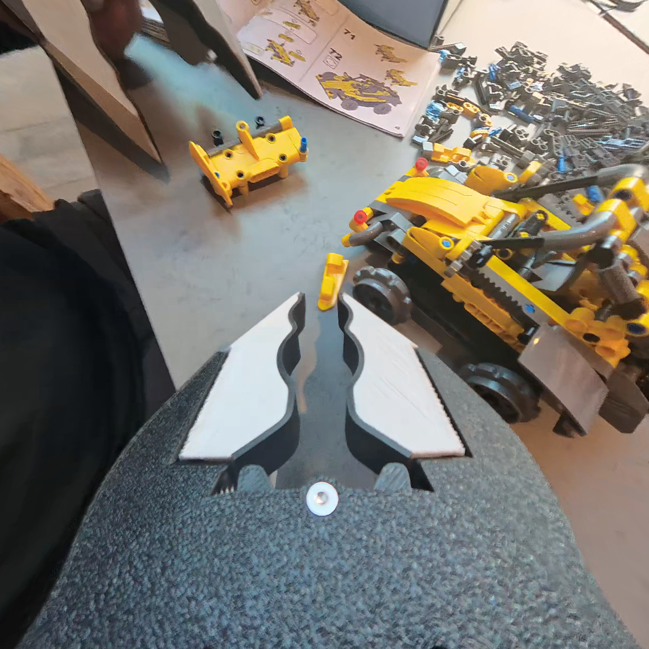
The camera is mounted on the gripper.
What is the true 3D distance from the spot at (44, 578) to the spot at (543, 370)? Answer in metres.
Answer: 0.285 metres
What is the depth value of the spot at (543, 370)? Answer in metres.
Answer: 0.109 metres
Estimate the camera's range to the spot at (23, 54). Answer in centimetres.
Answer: 113.2 centimetres
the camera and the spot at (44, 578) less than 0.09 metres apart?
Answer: no
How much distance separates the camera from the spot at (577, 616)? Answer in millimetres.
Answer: 40 millimetres
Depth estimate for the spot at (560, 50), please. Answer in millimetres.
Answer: 298 millimetres
